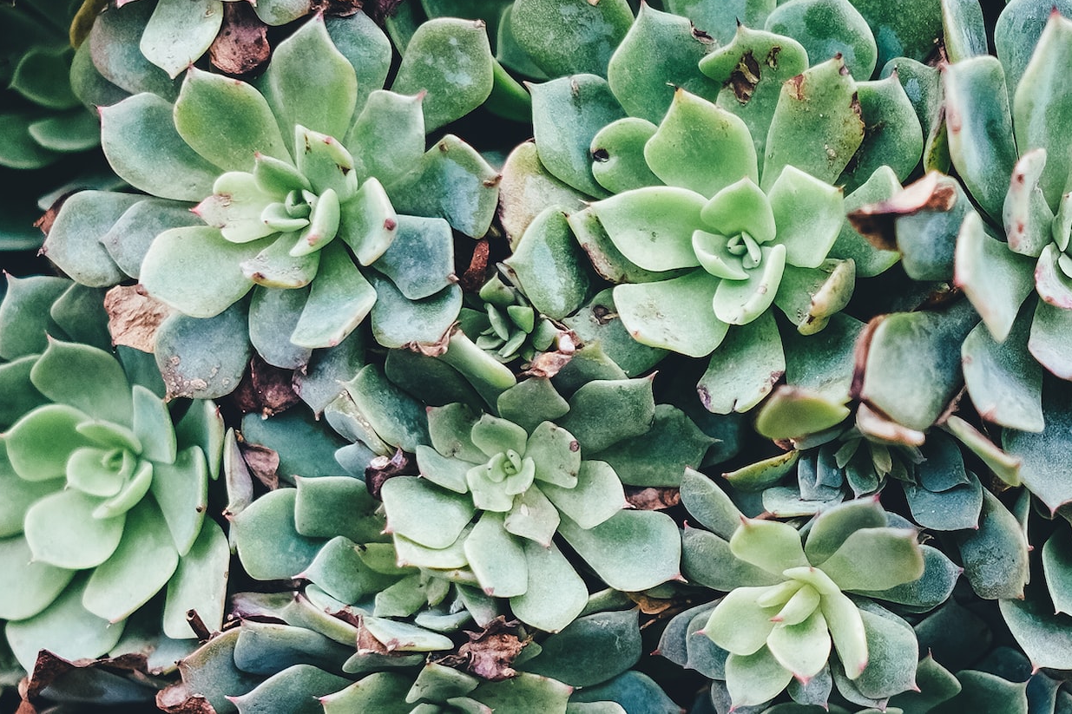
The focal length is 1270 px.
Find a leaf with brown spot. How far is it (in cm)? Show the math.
Pixel: (904, 205)
Edges: (858, 232), (955, 180)
Span in the image = √((955 - 858)² + (232 - 180)²) = 110 px
True span ≈ 2.2 cm
Depth = focal length · true span / span in the image = 1270 · 2.2 / 110 = 25.4 cm
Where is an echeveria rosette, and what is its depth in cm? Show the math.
Pixel: (296, 189)
Edges: (46, 252), (467, 147)
Span in the image = √((467 - 46)² + (252 - 147)²) = 434 px
True span ≈ 10.5 cm
Depth = focal length · true span / span in the image = 1270 · 10.5 / 434 = 30.7 cm
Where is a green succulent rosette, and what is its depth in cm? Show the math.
Pixel: (738, 94)
Edges: (513, 245), (938, 7)
Span in the image = √((938 - 513)² + (245 - 7)²) = 487 px
True span ≈ 11.5 cm
Depth = focal length · true span / span in the image = 1270 · 11.5 / 487 = 30.0 cm
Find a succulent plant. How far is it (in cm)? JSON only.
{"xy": [1045, 231], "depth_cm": 28.1}
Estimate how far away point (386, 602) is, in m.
0.304
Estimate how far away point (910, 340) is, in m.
0.265
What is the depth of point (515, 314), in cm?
30.0
